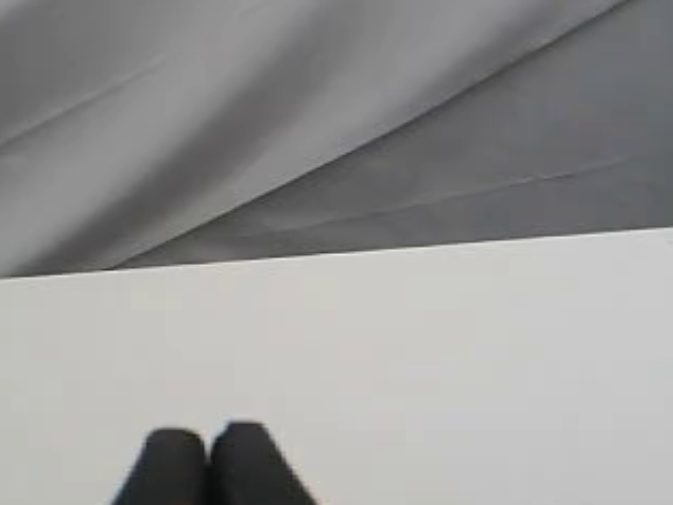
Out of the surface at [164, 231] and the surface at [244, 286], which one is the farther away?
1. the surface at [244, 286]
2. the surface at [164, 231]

2.

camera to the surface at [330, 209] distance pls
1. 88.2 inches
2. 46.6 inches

2.

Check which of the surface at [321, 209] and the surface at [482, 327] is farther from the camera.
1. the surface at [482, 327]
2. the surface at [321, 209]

2.

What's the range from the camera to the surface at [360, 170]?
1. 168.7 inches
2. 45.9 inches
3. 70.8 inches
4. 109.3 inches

2.

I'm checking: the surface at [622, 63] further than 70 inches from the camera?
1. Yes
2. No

2.

